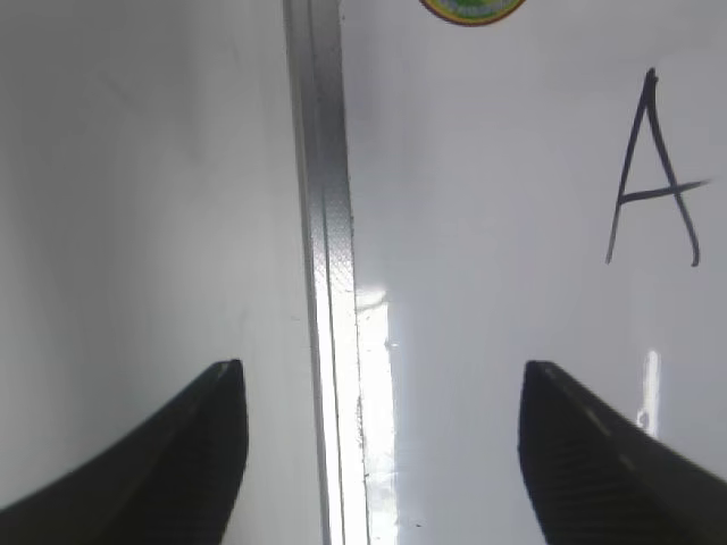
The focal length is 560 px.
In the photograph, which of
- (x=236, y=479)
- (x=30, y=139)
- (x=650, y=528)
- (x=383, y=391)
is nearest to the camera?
(x=650, y=528)

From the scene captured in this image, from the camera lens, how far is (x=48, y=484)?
227 millimetres

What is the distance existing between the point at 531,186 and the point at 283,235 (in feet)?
0.335

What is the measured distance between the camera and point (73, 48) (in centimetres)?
19.8

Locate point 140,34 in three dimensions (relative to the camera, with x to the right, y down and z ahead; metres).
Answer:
(-0.079, -0.078, 0.200)

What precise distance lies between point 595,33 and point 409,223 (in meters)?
0.102

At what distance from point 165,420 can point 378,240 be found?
0.141m

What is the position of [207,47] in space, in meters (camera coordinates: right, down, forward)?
(-0.057, -0.075, 0.204)

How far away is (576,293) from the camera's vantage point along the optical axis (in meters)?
0.240

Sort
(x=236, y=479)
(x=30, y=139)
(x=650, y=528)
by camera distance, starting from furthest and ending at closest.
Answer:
(x=30, y=139) → (x=236, y=479) → (x=650, y=528)

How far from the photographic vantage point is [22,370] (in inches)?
8.55

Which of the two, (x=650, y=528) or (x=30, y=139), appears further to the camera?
(x=30, y=139)

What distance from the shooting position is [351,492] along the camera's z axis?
245mm

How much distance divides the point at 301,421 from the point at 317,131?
0.121m

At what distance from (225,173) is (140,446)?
0.470 ft

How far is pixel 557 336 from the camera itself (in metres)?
0.243

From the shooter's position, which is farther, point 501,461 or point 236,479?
point 501,461

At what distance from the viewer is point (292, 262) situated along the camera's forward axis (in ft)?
0.733

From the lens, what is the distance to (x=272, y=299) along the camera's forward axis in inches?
8.87

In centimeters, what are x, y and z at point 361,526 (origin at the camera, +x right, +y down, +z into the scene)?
(-0.1, 12.0, 24.9)

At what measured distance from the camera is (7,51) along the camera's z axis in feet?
0.640

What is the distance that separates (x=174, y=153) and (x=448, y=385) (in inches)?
5.74

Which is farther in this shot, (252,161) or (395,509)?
(395,509)
